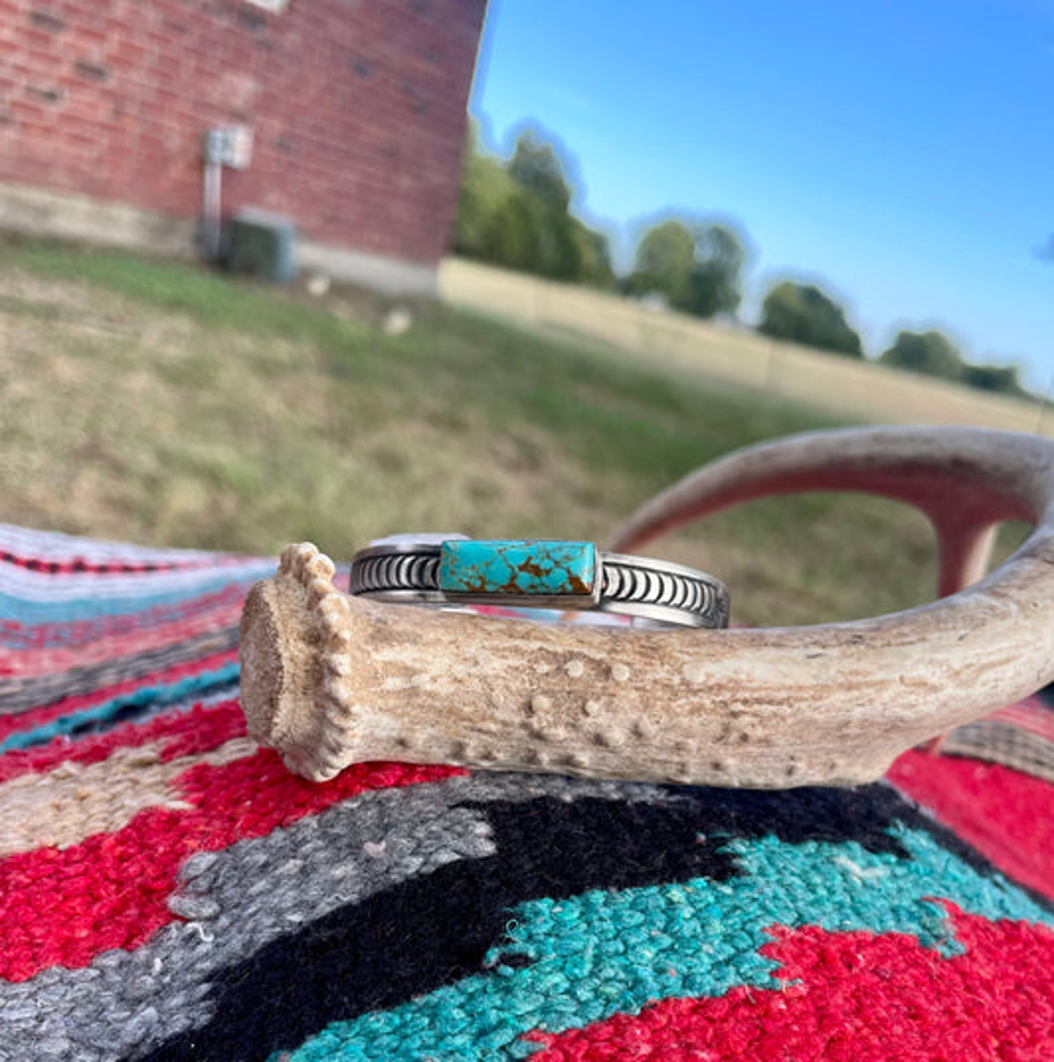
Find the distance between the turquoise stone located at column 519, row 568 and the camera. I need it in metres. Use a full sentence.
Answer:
The z-distance from the camera to the turquoise stone located at column 519, row 568 is 0.252 m.
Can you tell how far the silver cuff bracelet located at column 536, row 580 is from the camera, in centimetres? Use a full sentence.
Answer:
The depth of the silver cuff bracelet located at column 536, row 580 is 25.2 cm.
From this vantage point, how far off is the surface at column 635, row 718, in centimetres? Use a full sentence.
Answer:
The distance between the lens and the surface at column 635, row 718 is 25.0 cm.
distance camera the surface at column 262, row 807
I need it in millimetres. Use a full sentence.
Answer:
The surface at column 262, row 807 lies at roughly 257 mm from the camera.
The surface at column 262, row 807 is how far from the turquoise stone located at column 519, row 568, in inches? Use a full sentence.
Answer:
From the turquoise stone located at column 519, row 568 to the surface at column 262, row 807 it is 2.3 in.
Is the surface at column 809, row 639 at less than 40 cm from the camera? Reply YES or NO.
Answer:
YES
